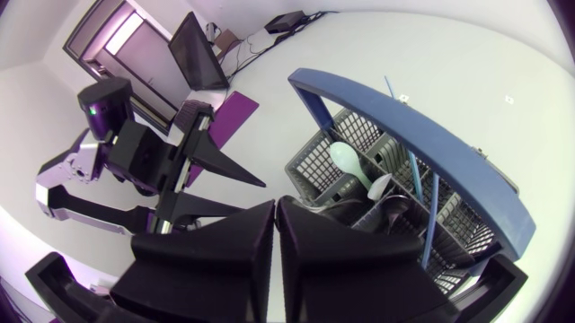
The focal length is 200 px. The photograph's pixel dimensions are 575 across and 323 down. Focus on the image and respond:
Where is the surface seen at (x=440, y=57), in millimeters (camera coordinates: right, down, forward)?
(353, -204, 307)

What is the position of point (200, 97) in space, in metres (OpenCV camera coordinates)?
(-0.444, -0.305, 1.071)

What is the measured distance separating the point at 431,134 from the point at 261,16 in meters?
1.461

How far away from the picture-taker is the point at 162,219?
0.540ft

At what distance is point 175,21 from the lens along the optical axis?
75.97 inches

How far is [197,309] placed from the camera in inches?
1.19

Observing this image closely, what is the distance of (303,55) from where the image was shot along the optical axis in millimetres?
640

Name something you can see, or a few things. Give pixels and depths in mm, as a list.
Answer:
- blue handle [432,143]: 65 mm

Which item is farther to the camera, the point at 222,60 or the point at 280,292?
the point at 222,60

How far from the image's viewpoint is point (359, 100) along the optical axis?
0.098 metres

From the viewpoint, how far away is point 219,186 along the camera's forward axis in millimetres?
509

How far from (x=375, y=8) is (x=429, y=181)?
0.671 metres

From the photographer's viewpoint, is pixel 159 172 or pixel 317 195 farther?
pixel 317 195

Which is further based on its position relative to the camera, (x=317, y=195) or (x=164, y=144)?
(x=317, y=195)

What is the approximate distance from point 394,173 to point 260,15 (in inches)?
55.03

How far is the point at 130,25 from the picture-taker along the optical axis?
258.2cm

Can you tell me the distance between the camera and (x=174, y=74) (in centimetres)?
351.9

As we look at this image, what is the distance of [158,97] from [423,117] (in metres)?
4.535
